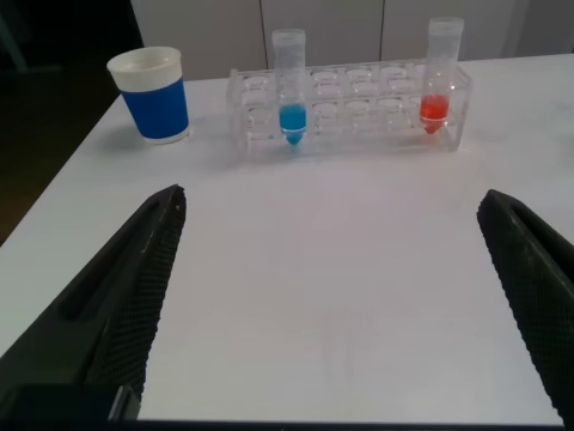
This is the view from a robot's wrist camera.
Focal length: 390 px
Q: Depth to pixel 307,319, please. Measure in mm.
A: 263 mm
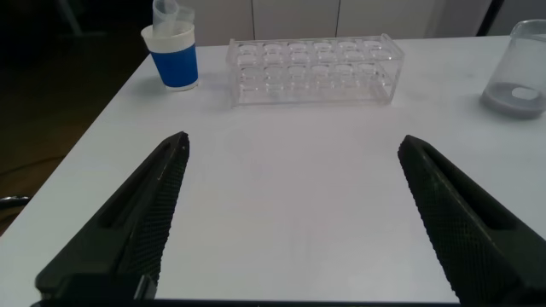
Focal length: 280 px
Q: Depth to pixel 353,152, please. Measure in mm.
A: 329 mm
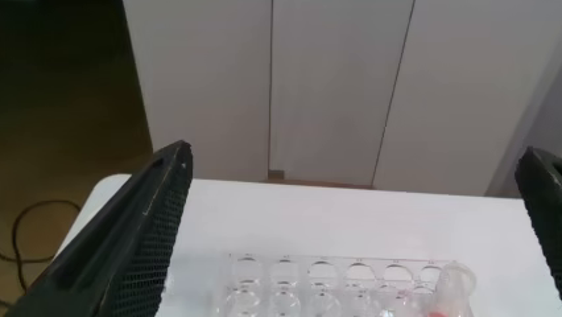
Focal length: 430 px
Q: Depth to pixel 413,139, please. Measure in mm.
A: 1385 mm
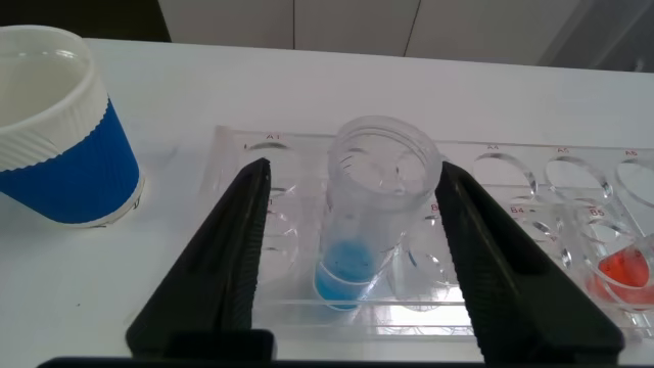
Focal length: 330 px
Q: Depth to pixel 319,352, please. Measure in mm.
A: 171 mm
